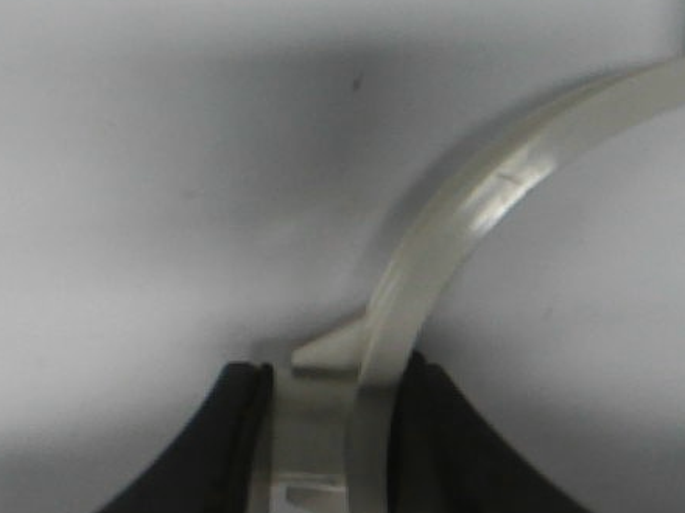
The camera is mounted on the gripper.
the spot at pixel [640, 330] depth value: 14.1 centimeters
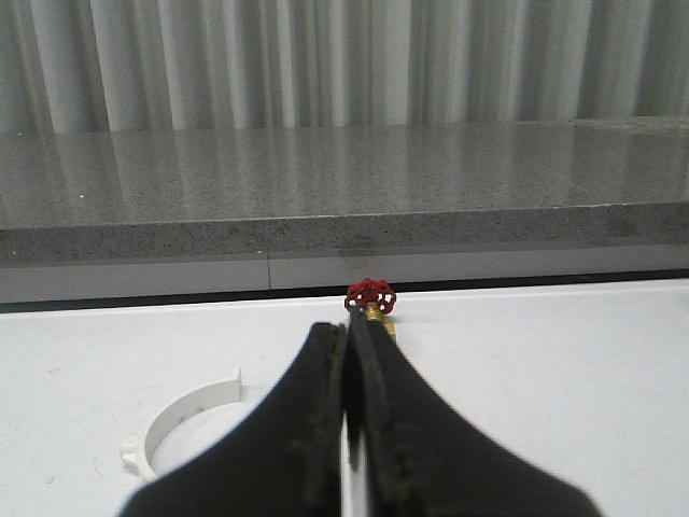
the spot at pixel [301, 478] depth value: 6.1 centimeters
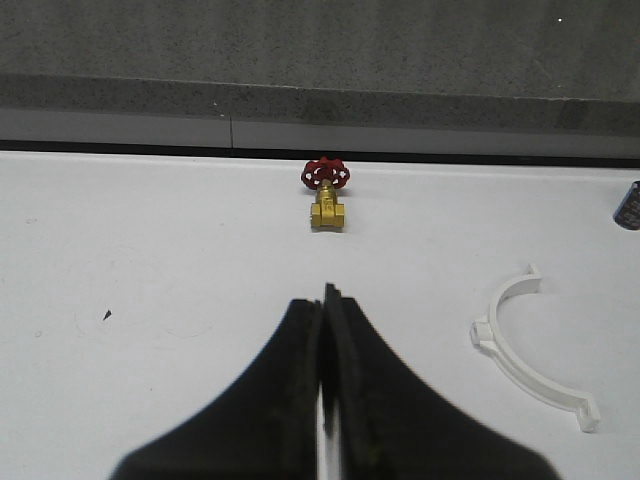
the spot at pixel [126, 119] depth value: 55.2 centimeters
